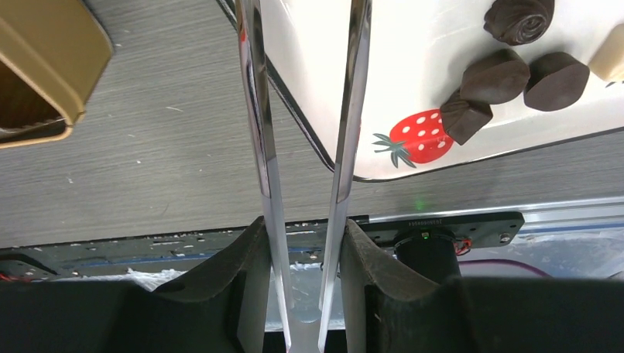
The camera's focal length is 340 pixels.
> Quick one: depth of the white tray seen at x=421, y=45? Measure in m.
It's about 0.183 m away.
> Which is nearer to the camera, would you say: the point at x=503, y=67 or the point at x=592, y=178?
That would be the point at x=503, y=67.
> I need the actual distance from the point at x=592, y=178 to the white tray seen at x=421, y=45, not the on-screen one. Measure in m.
My estimate is 0.231 m.
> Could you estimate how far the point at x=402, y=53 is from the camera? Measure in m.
About 0.188 m from the camera.
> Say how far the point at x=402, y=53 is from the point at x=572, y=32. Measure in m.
Best guess: 0.087 m.
